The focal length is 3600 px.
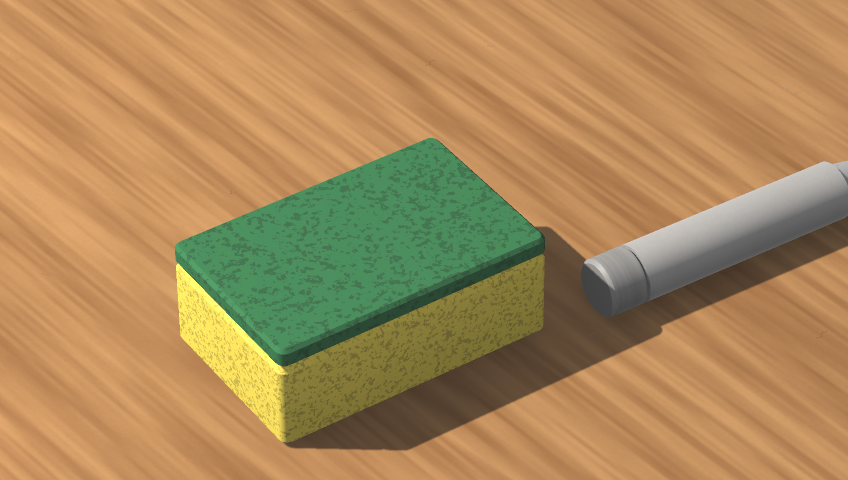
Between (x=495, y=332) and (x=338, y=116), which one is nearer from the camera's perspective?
(x=495, y=332)

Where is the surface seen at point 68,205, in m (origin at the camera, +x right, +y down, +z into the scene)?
(-0.103, -0.010, 1.044)

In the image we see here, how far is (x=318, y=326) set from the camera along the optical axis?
949 millimetres

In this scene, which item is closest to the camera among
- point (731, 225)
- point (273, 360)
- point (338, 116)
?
point (273, 360)

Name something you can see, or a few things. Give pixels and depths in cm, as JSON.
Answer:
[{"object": "sponge", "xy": [360, 288], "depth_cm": 96.1}]

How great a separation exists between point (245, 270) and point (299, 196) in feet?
0.113

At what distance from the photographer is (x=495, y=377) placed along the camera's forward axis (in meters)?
0.984

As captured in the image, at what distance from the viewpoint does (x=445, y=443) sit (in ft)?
3.162

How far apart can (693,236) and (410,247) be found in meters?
0.085

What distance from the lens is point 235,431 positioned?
968mm

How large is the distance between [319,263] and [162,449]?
0.214ft

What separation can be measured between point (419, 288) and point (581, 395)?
56 mm

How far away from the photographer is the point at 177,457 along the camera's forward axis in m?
0.960

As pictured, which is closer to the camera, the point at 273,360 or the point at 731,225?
the point at 273,360

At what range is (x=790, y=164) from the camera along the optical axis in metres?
1.057

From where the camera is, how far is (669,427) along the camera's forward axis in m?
0.968

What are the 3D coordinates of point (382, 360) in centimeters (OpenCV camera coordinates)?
(-1.1, 3.2, 96.5)

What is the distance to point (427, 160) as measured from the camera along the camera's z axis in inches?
39.52
